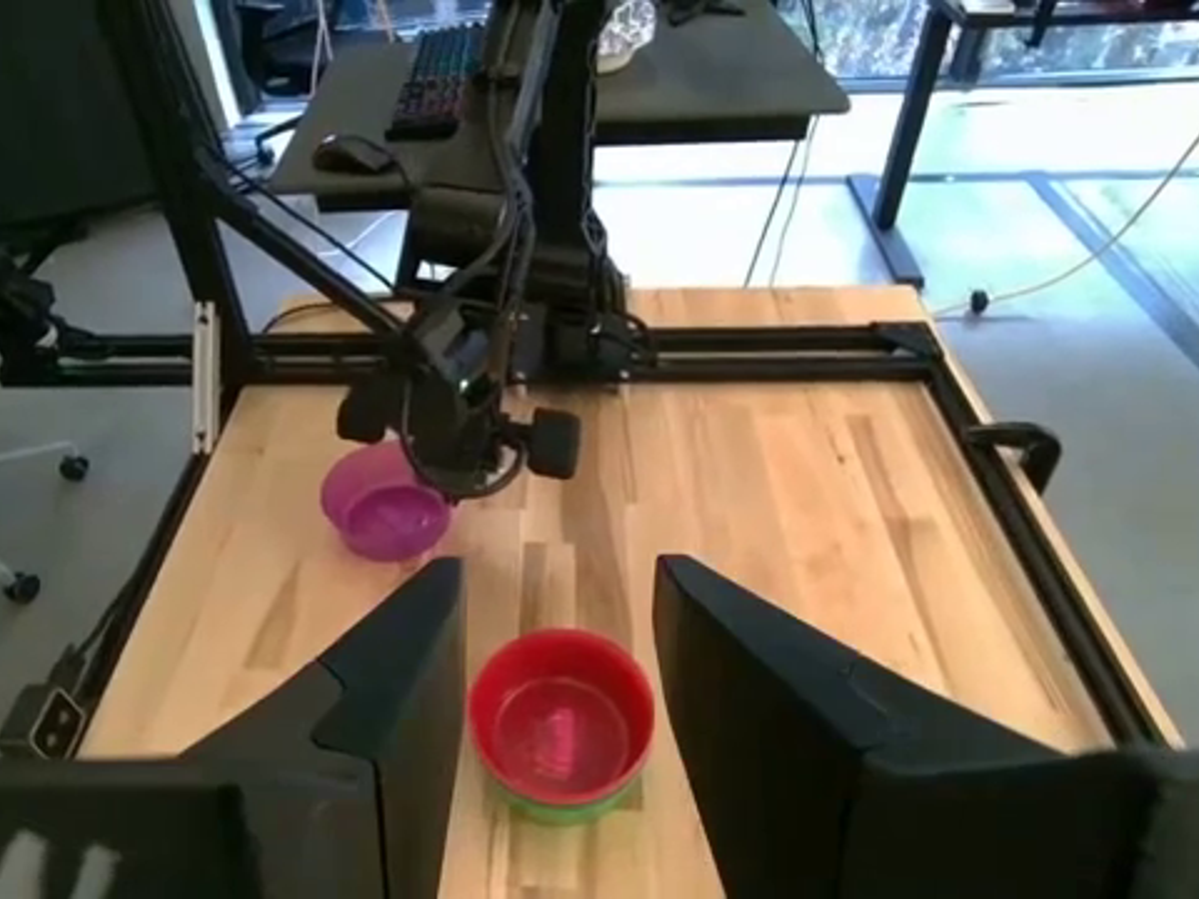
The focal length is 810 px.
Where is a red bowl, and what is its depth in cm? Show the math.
Location: (563, 697)
Endpoints: (560, 630), (560, 805)
Span in pixels = 805 − 630 = 175 px
True span ≈ 10.9 cm
Distance = focal length × true span / span in pixels = 810 × 10.9 / 175 = 50.5 cm
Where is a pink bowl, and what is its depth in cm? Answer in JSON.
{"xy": [385, 513], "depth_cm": 74.2}
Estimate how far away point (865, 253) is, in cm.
274.1
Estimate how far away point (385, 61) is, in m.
1.48
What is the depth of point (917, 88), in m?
2.55
